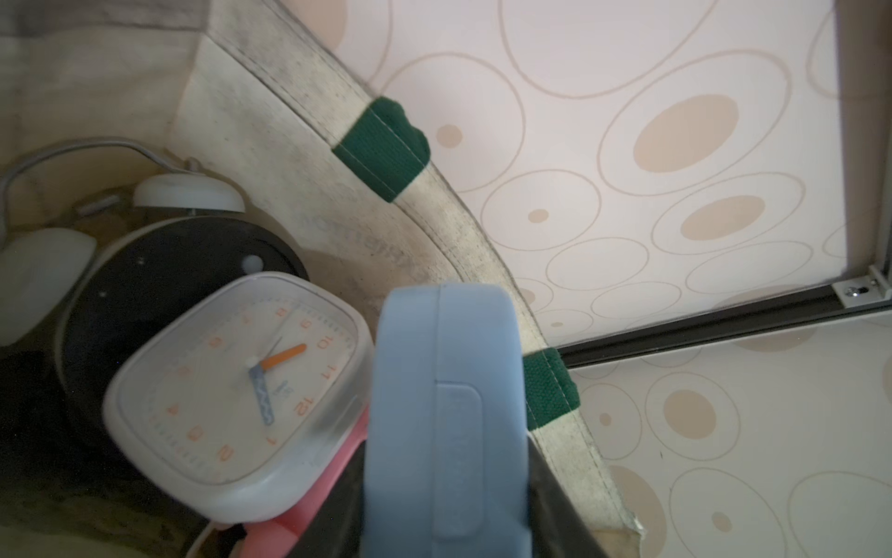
Does a band rising from the image's bottom edge touch the black bell clock near [159, 289] before it touches the light blue alarm clock near [443, 411]? No
If a tool sweeps the black bell clock near [159, 289] leftward in the camera image, does the black bell clock near [159, 289] get closer to the light blue alarm clock near [443, 411]? No
If the picture were mirrored vertically, on which side of the black bell clock near [159, 289] would the light blue alarm clock near [443, 411] show up, left or right? Right
To keep a napkin apart from the white square clock near [241, 382], which side of the photo, left or right, should it be placed on? Right
Towing the light blue alarm clock near [443, 411] and the white square clock near [241, 382] away from the lens together, is the light blue alarm clock near [443, 411] the trailing one? Yes
If I add a logo on one half, which half keeps it off the white square clock near [241, 382], right or left? Right
